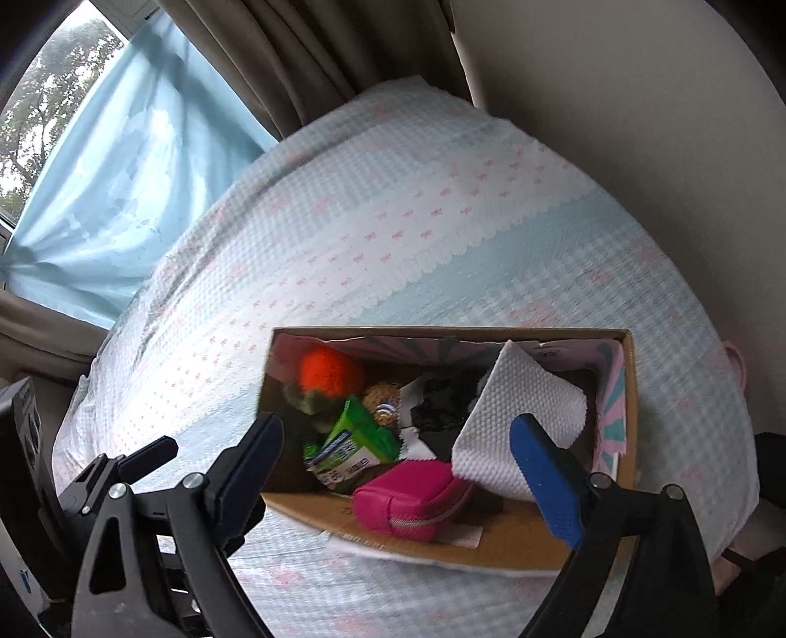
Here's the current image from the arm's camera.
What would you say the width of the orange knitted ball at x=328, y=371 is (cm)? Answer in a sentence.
The true width of the orange knitted ball at x=328, y=371 is 4.4 cm.

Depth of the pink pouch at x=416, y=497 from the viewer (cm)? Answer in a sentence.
In camera coordinates, the pink pouch at x=416, y=497 has a depth of 18.3 cm.

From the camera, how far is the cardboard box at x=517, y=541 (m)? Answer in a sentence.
The distance from the camera to the cardboard box at x=517, y=541 is 0.172 m.

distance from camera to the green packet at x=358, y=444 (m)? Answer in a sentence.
The camera sees the green packet at x=358, y=444 at a depth of 0.257 m.

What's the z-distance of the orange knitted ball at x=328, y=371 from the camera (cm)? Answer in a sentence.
Seen from the camera, the orange knitted ball at x=328, y=371 lies at a depth of 27.7 cm.

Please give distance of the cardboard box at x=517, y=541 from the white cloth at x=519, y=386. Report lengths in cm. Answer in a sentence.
distance from the cardboard box at x=517, y=541 to the white cloth at x=519, y=386 is roughly 12.0 cm

